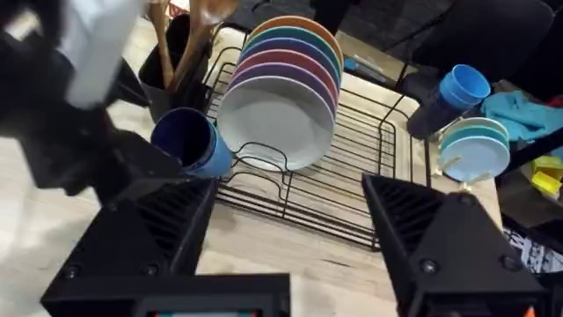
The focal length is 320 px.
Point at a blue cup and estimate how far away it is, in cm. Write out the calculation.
Pixel: (185, 136)
Edge pixels: (163, 116), (227, 172)
Size in the image = sqrt((227 - 163)^2 + (172 - 116)^2) = 85 px
Real size ≈ 11.7 cm
Depth = focal length * real size / size in the image = 320 * 11.7 / 85 = 44.0 cm
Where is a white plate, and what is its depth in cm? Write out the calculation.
Pixel: (274, 113)
Edge pixels: (219, 109), (332, 137)
Size in the image = sqrt((332 - 219)^2 + (137 - 109)^2) = 116 px
Real size ≈ 17.1 cm
Depth = focal length * real size / size in the image = 320 * 17.1 / 116 = 47.2 cm
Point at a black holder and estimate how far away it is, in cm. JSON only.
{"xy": [188, 96], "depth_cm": 47.0}
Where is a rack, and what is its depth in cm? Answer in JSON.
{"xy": [311, 196], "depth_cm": 53.6}
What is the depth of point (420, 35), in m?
2.228
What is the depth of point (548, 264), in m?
1.411
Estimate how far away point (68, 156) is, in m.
0.202
